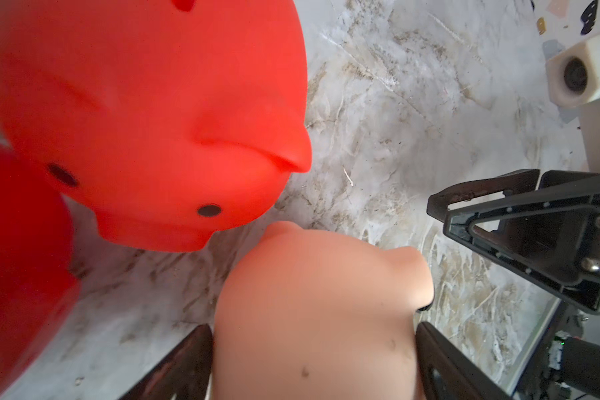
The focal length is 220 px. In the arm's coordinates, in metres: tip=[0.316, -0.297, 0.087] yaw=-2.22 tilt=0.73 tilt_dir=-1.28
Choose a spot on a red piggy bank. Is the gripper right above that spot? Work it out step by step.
Red piggy bank: pixel (154, 95)
Spot straight below the gripper: (316, 335)
Error right in the picture: about -0.058 m
Error up in the picture: about 0.074 m
Picture right, in the arm's axes = (cos(yaw), sin(yaw)) = (cos(-2.22), sin(-2.22)) = (-0.605, -0.797)
Picture up, in the arm's axes = (-sin(yaw), cos(yaw)) = (0.797, -0.605)
Move = error right * picture right + error up * picture up = -0.058 * (-0.605, -0.797) + 0.074 * (0.797, -0.605) = (0.094, 0.001) m
Goal = tip + move = (0.316, -0.297) + (0.094, 0.001) = (0.410, -0.296) m
Distance to move = sqrt(0.094^2 + 0.001^2) = 0.094 m
Lined up (within 0.02 m)? 0.094 >= 0.02, so no
